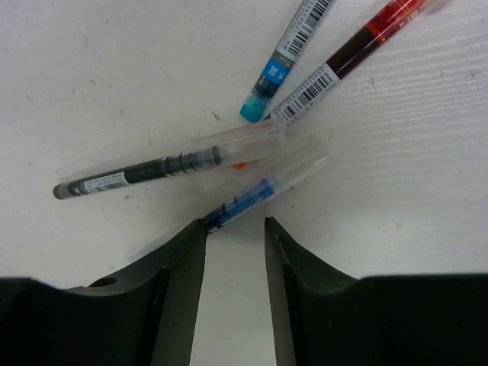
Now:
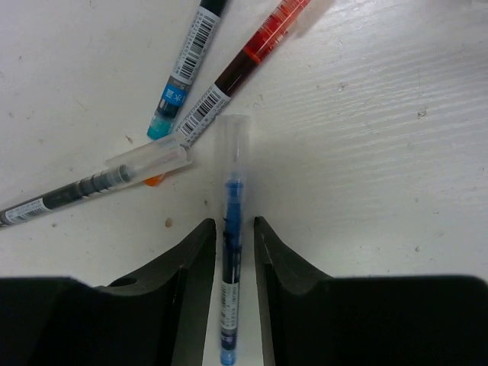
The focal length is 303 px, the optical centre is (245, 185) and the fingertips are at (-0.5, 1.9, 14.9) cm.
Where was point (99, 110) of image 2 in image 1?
[189, 83]
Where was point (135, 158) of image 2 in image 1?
[229, 140]
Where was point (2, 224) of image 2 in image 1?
[80, 193]
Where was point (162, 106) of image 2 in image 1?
[262, 83]
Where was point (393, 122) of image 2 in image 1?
out of view
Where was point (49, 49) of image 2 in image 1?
[140, 13]
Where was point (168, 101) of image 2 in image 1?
[270, 79]
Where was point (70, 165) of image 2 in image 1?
[150, 139]
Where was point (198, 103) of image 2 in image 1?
[304, 84]
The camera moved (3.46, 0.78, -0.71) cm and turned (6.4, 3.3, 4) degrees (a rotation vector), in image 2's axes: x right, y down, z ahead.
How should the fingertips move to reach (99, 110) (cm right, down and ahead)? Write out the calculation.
Match in image 1: (189, 83)
Lens distortion: small
With the camera's turn undone = (189, 83) rotated by (-6.4, -3.3, -4) degrees = (167, 123)
Shift in x = 167 - 99 = 68 px
Pixels from centre = 167 - 245 = -78 px
Depth = (focal length * move right - pixels from centre * move ahead) / shift = (303 * 3.46 - (-78) * (-0.71)) / 68 = (1048.38 - 55.38) / 68 = 993 / 68 = 14.6 cm
Right of the camera = (x - centre x) * depth / focal length = (99 - 245) * 14.6 / 303 = -7.0 cm
Down from the camera = (y - centre y) * depth / focal length = (110 - 185) * 14.6 / 303 = -3.6 cm
Offset = (right, down, depth) - fingertips = (-7.0, -3.6, 14.6) - (-0.5, 1.9, 14.9) = (-6.5, -5.5, -0.3) cm
If I closed now, would that point be between the fingertips? no
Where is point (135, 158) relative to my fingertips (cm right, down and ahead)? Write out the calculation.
Match in image 1: (229, 140)
Lens distortion: small
With the camera's turn undone = (229, 140) rotated by (-6.4, -3.3, -4) degrees = (210, 176)
Shift in x = 210 - 135 = 75 px
Pixels from centre = 210 - 245 = -35 px
Depth = (focal length * move right - pixels from centre * move ahead) / shift = (303 * 3.46 - (-35) * (-0.71)) / 75 = (1048.38 - 24.85) / 75 = 1023.53 / 75 = 13.6 cm
Right of the camera = (x - centre x) * depth / focal length = (135 - 245) * 13.6 / 303 = -4.9 cm
Down from the camera = (y - centre y) * depth / focal length = (158 - 185) * 13.6 / 303 = -1.2 cm
Offset = (right, down, depth) - fingertips = (-4.9, -1.2, 13.6) - (-0.5, 1.9, 14.9) = (-4.4, -3.1, -1.3) cm
If I closed now, would that point be between the fingertips? no
